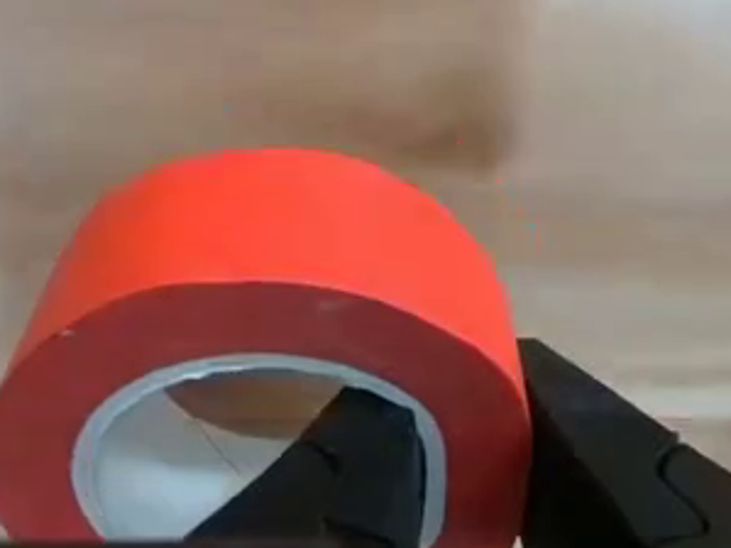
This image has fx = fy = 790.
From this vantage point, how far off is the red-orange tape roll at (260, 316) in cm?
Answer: 7.3
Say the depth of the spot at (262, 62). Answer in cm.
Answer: 10.4
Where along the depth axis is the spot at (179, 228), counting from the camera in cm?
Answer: 7.8
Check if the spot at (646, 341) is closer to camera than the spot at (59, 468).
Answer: No.
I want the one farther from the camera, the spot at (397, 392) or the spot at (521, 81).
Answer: spot at (521, 81)
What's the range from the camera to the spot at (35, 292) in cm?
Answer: 11.7
